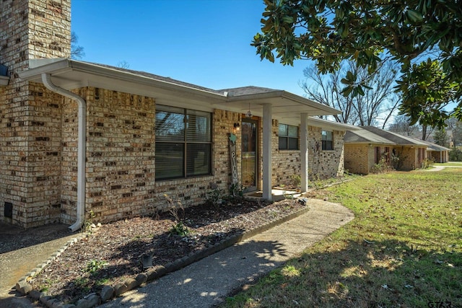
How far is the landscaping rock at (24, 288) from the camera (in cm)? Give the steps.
Endpoints: (15, 288), (32, 288)
Physical size ≈ 19.1 cm
Size in pixels = 32 − 15 = 17 px
Focal length ≈ 280 px
Depth = focal length × physical size / size in pixels = 280 × 19.1 / 17 = 314.6 cm
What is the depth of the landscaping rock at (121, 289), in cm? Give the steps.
Endpoints: (120, 282), (120, 295)
Physical size ≈ 14.0 cm
Size in pixels = 295 − 282 = 13 px
Depth = focal length × physical size / size in pixels = 280 × 14.0 / 13 = 301.5 cm
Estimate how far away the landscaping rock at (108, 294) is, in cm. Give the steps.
Endpoints: (106, 285), (106, 301)
Physical size ≈ 16.8 cm
Size in pixels = 301 − 285 = 16 px
Depth = focal length × physical size / size in pixels = 280 × 16.8 / 16 = 294.0 cm
